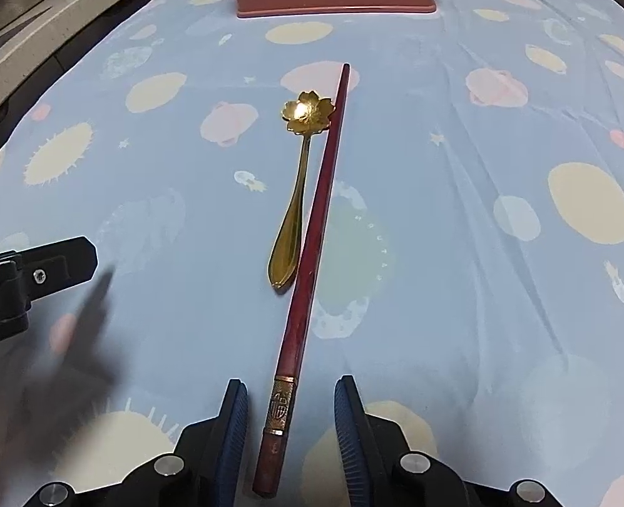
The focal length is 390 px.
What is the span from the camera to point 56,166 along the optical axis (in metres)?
0.23

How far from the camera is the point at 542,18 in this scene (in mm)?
282

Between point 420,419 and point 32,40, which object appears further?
point 32,40

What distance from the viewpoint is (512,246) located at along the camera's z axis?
146 millimetres

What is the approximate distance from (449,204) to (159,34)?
329 mm

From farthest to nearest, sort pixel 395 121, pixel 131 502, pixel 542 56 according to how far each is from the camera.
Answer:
pixel 542 56 > pixel 395 121 > pixel 131 502

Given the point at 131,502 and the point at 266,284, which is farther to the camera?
the point at 266,284

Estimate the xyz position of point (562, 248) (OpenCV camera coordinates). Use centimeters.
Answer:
(10.8, -0.5, 14.3)

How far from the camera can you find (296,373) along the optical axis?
0.416ft

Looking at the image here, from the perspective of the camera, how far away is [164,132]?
8.67 inches

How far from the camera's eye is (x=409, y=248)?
0.15 m

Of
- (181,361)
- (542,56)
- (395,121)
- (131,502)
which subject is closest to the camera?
(131,502)

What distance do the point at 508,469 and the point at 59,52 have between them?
0.57m

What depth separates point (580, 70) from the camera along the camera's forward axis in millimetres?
223

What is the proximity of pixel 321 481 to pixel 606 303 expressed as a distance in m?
0.13

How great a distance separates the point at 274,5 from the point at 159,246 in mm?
268

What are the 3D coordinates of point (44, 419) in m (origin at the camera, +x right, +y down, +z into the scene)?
(-0.115, 0.068, 0.126)

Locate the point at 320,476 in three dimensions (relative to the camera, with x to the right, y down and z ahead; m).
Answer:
(0.003, 0.069, 0.107)

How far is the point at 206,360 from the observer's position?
0.14 meters

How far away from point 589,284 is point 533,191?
0.171ft

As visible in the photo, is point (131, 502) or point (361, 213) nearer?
point (131, 502)

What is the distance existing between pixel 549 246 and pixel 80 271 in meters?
0.20

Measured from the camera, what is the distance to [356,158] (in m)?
0.18
